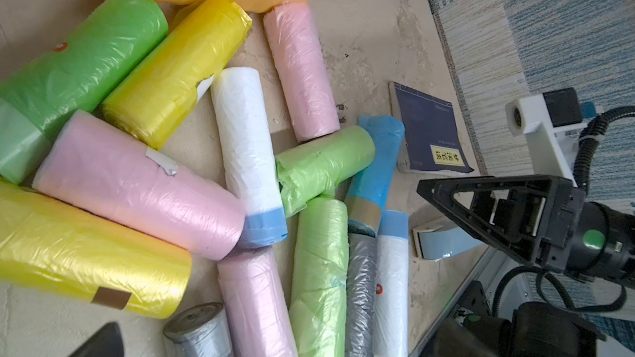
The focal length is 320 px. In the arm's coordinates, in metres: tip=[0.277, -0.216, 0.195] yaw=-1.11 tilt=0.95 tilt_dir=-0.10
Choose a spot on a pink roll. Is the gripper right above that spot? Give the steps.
Pink roll: pixel (103, 172)
Where the gripper would land: (153, 292)
Gap right in the picture ~ -0.039 m
Gap up in the picture ~ 0.065 m
Picture right, in the arm's axes = (cos(yaw), sin(yaw)) = (cos(-1.11), sin(-1.11)) = (0.445, -0.896)
Picture up, in the arm's axes = (-sin(yaw), cos(yaw)) = (0.896, 0.445)
Move = gap right * picture right + gap up * picture up = -0.039 * (0.445, -0.896) + 0.065 * (0.896, 0.445) = (0.041, 0.064) m
Target = tip + move = (0.277, -0.216) + (0.041, 0.064) = (0.318, -0.152) m
Length of the move = sqrt(0.041**2 + 0.064**2) = 0.076 m
Lined up (within 0.02 m)? 0.076 >= 0.02, so no
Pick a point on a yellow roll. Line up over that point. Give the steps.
Yellow roll: pixel (14, 236)
Where the gripper would land: (153, 292)
Gap right in the picture ~ -0.073 m
Gap up in the picture ~ 0.031 m
Picture right, in the arm's axes = (cos(yaw), sin(yaw)) = (cos(-1.11), sin(-1.11)) = (0.445, -0.896)
Picture up, in the arm's axes = (-sin(yaw), cos(yaw)) = (0.896, 0.445)
Move = gap right * picture right + gap up * picture up = -0.073 * (0.445, -0.896) + 0.031 * (0.896, 0.445) = (-0.005, 0.079) m
Target = tip + move = (0.277, -0.216) + (-0.005, 0.079) = (0.272, -0.137) m
Length of the move = sqrt((-0.005)**2 + 0.079**2) = 0.079 m
Lined up already (within 0.02 m)? 0.079 >= 0.02, so no
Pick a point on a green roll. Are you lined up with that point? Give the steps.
Green roll: pixel (4, 125)
Where the gripper would land: (153, 292)
Gap right in the picture ~ -0.087 m
Gap up in the picture ~ 0.085 m
Picture right, in the arm's axes = (cos(yaw), sin(yaw)) = (cos(-1.11), sin(-1.11)) = (0.445, -0.896)
Picture up, in the arm's axes = (-sin(yaw), cos(yaw)) = (0.896, 0.445)
Move = gap right * picture right + gap up * picture up = -0.087 * (0.445, -0.896) + 0.085 * (0.896, 0.445) = (0.037, 0.116) m
Target = tip + move = (0.277, -0.216) + (0.037, 0.116) = (0.314, -0.100) m
Length of the move = sqrt(0.037**2 + 0.116**2) = 0.122 m
Lined up (within 0.02 m)? 0.122 >= 0.02, so no
